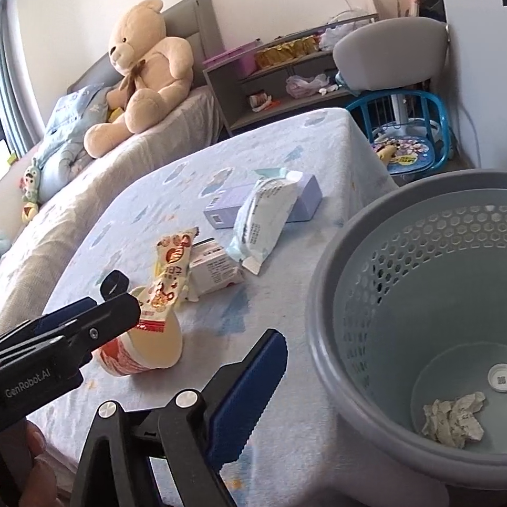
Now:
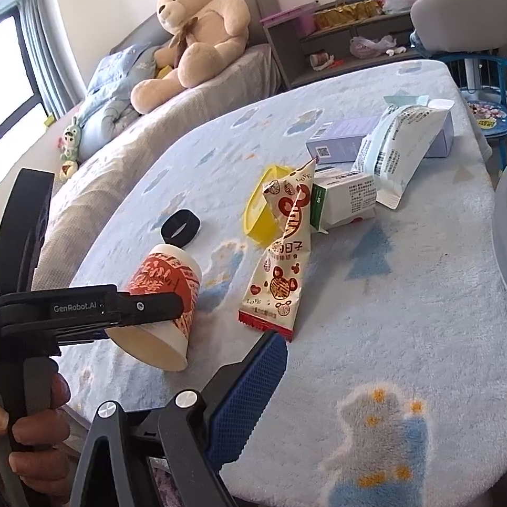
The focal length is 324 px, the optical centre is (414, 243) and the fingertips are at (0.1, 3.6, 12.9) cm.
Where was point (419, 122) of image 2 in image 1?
[276, 195]
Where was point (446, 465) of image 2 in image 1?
[263, 483]
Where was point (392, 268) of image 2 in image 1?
[246, 327]
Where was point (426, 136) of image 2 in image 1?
[285, 206]
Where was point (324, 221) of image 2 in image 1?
[194, 291]
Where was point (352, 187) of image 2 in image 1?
[209, 264]
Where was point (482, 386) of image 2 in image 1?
[290, 426]
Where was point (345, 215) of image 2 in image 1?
[211, 285]
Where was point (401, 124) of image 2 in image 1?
[260, 199]
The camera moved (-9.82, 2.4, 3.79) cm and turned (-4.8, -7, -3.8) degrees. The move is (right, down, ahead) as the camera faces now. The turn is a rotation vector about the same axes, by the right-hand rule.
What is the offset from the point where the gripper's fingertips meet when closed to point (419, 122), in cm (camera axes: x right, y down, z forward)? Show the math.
Match in image 1: (276, 195)
Lens distortion: too large to triangulate
Depth by eye: about 26.1 cm
Right of the camera: about 0.4 cm
Down from the camera: about -10.2 cm
From the fingertips = (right, down, depth) - fingertips = (0.4, -10.2, 26.1) - (0.1, 3.6, 12.9) = (0.3, -13.8, 13.2) cm
If I closed now, would that point be between the fingertips? no
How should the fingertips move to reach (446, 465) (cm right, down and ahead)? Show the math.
Match in image 1: (263, 483)
Lens distortion: too large to triangulate
Depth by eye: about 12.5 cm
Right of the camera: about 1.5 cm
Down from the camera: about 10.4 cm
From the fingertips = (right, down, depth) - fingertips = (1.5, 10.4, 12.5) - (0.1, 3.6, 12.9) = (1.4, 6.8, -0.4) cm
If I closed now, would that point be between the fingertips? no
